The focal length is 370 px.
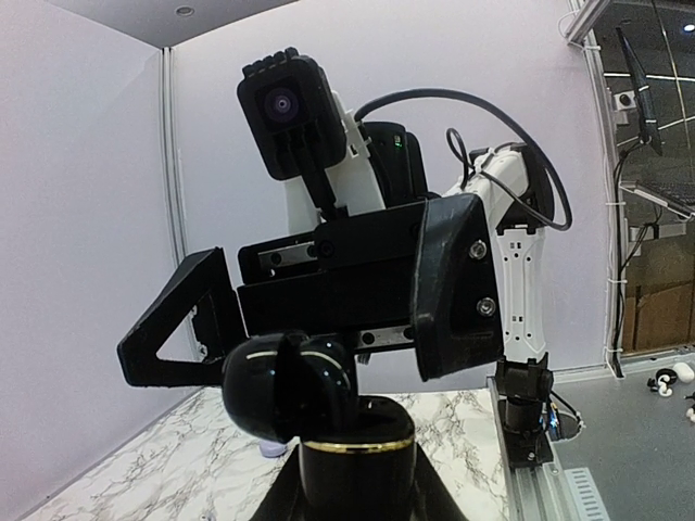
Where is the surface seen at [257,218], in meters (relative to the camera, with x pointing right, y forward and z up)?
(-0.225, 0.832, 0.114)

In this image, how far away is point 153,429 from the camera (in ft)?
2.17

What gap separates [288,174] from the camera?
156 millimetres

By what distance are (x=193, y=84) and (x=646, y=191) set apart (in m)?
1.06

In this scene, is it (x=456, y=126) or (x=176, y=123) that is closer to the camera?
(x=456, y=126)

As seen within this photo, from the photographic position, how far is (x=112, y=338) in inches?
25.80

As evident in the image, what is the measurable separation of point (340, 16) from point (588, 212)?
68.5 centimetres

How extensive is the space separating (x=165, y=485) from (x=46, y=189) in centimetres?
57.4

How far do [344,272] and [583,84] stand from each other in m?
0.76

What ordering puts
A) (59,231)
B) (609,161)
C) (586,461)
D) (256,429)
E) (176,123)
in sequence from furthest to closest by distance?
1. (176,123)
2. (609,161)
3. (59,231)
4. (586,461)
5. (256,429)

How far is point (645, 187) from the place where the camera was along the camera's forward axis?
0.54 meters

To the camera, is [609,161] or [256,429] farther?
[609,161]

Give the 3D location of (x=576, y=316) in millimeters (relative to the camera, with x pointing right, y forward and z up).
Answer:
(474, 682, -104)

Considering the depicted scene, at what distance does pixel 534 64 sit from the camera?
2.026ft

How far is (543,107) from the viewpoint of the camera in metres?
0.63

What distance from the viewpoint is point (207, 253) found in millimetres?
158

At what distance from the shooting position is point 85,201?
60.6 centimetres

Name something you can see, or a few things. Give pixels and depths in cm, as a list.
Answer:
- black charging case [357, 462]: 5.5 cm
